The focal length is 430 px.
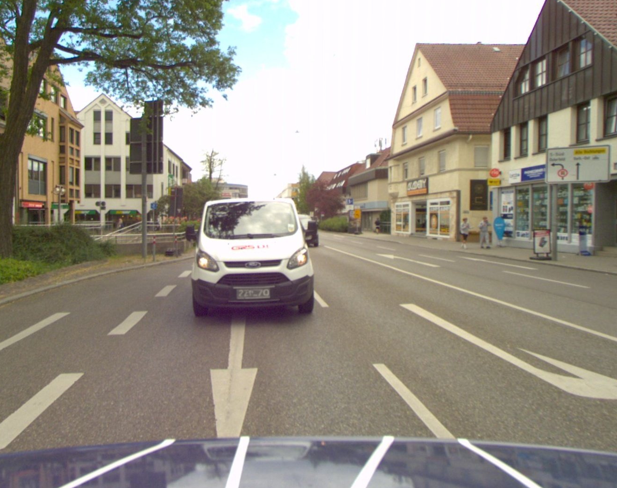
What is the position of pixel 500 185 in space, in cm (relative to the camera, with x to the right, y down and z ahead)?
(994, -319, 2457)

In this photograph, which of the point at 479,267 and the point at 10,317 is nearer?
the point at 10,317

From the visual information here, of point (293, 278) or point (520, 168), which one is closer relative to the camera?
point (293, 278)

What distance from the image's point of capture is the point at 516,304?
8.65m

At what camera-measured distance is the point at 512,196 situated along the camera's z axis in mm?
24054

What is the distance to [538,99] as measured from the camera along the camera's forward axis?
2158 cm

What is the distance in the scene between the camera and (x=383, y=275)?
12.5 metres

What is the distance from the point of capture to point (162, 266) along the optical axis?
14.9m

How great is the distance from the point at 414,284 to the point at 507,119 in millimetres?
17069

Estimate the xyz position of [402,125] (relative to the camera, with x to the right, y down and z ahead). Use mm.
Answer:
(7826, -10510, 38680)

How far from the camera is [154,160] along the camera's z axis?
16.2 m

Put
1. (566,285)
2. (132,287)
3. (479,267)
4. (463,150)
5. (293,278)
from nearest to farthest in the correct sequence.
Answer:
1. (293,278)
2. (132,287)
3. (566,285)
4. (479,267)
5. (463,150)

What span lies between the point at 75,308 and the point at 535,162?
841 inches

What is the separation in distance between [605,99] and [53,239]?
21.5 meters

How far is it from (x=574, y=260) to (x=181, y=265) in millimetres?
15103

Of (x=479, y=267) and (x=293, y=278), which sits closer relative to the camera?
(x=293, y=278)

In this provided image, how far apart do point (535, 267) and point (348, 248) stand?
8948 mm

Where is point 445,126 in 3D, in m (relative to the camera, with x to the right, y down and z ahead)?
(9.09, -8.20, 30.92)

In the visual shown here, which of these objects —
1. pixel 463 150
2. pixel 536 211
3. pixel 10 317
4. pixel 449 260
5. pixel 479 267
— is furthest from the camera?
pixel 463 150

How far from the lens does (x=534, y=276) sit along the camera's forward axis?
13.3m

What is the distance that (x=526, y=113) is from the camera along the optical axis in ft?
74.0

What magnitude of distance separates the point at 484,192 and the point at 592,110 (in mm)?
10522

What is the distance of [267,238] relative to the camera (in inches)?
271
